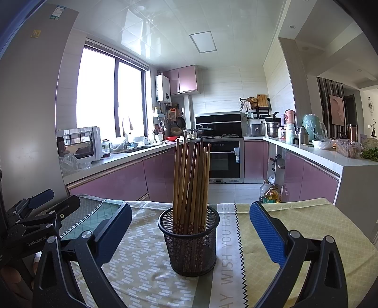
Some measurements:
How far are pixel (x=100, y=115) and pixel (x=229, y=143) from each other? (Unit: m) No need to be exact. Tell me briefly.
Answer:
I get 1.9m.
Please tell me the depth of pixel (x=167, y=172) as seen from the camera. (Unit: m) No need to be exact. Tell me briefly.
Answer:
Pixel (x=167, y=172) sits about 1.7m away.
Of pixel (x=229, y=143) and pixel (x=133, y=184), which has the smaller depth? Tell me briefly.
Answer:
Pixel (x=133, y=184).
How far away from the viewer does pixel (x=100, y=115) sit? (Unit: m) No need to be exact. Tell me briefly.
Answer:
Close to 1.4m.
